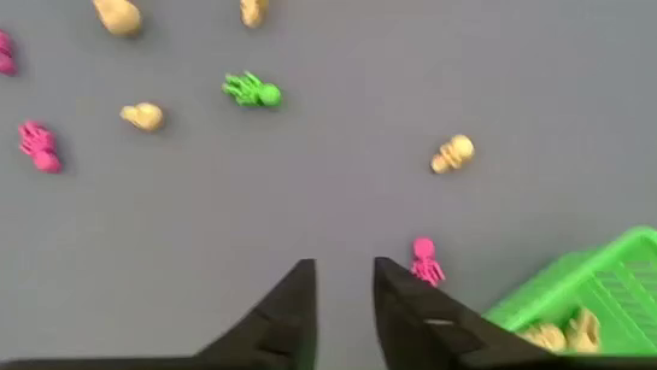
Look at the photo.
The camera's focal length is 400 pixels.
* **end effector centering move for the pink skeleton trinket at pixel <37, 140>:** Left by 7.0 inches / up by 0.6 inches
* **the green basket at pixel <627, 279> L-R distance from jaws:** Right by 5.9 inches
* **forward distance from fingertips along the approach axis to the green basket at pixel <627, 279>:** 2.9 inches
* **jaw tips to the pink skeleton trinket at pixel <37, 140> forward along the tool axis:** 6.0 inches
